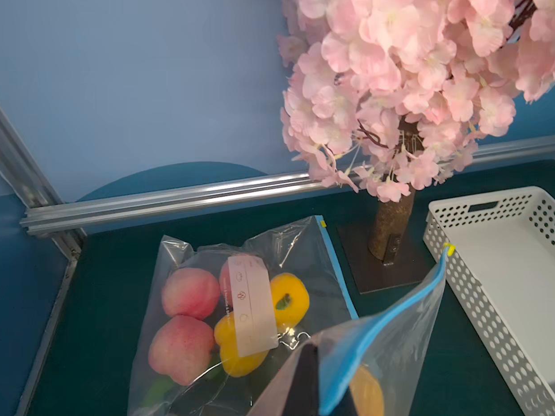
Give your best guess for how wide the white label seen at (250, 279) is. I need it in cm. About 4.8 cm
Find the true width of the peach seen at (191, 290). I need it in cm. About 7.4 cm
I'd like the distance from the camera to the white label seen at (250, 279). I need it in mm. About 404 mm
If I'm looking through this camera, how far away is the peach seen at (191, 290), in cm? About 39.9 cm
